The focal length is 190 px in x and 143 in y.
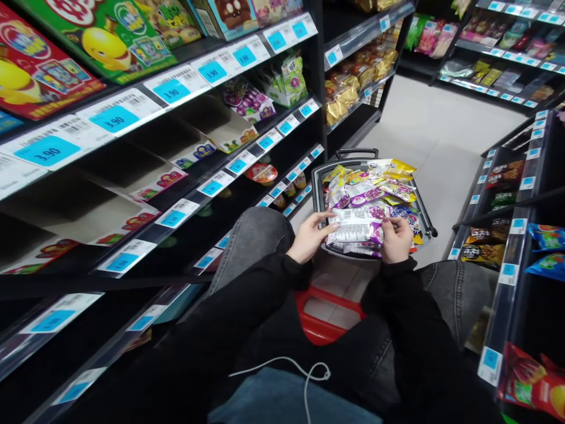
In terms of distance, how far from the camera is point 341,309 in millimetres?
806

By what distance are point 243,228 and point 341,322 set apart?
0.752 m

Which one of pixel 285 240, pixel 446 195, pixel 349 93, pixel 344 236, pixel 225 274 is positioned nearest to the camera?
pixel 344 236

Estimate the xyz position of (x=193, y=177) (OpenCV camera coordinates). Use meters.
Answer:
(-0.187, -0.102, 0.508)

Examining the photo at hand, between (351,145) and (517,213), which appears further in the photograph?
(351,145)

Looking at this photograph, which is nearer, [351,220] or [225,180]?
[351,220]

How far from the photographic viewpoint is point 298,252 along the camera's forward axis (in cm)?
33.5

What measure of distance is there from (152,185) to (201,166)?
106 millimetres

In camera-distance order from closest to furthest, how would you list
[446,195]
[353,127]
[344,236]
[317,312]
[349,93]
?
[344,236] → [349,93] → [317,312] → [446,195] → [353,127]

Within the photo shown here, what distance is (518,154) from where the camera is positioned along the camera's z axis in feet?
2.568

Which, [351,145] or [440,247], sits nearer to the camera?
[440,247]

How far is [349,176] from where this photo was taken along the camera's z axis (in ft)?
2.152

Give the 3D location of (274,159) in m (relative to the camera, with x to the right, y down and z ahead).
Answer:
(-0.023, -0.264, 0.766)

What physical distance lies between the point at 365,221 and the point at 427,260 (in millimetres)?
738

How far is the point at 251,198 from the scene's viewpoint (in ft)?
2.446

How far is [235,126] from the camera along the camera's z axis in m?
0.572

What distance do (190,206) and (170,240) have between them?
27.3 centimetres

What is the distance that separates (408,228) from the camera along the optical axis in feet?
0.945

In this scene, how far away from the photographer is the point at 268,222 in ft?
1.433

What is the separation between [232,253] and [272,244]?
72 mm

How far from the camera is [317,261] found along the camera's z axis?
0.933 m

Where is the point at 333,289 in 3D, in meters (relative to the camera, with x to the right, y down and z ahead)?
(0.227, 0.473, 0.847)

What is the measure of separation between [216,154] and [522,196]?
1012mm
